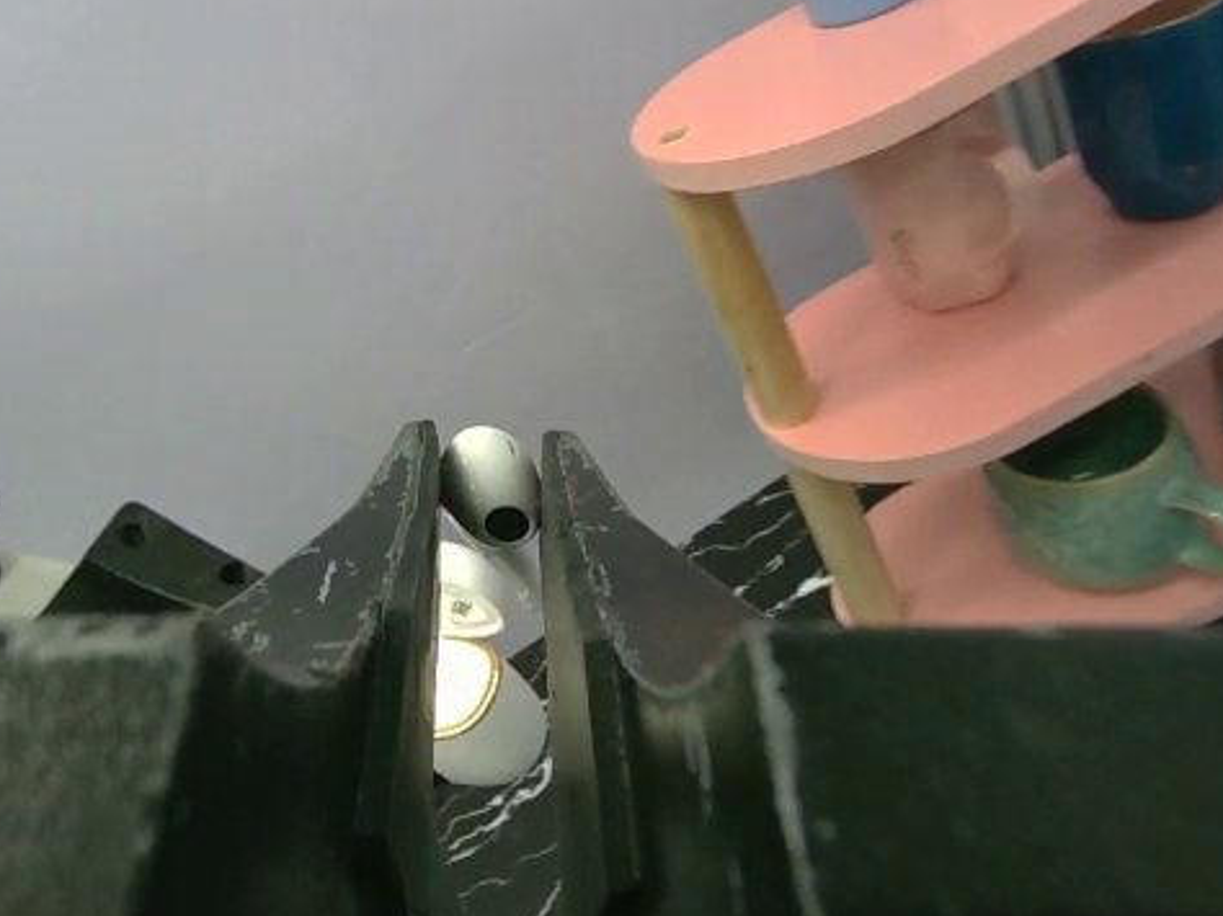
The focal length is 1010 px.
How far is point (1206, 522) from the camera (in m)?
0.51
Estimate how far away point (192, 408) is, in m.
0.69
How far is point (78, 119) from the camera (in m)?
0.62
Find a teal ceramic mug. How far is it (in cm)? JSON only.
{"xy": [1105, 504], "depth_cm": 50.4}
